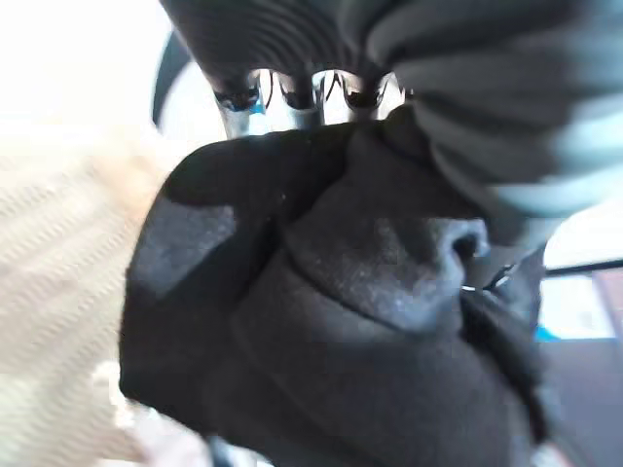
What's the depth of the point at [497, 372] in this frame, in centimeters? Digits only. 7
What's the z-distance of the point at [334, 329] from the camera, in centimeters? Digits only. 6
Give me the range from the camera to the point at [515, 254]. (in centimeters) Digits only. 7
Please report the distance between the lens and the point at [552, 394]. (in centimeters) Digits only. 7
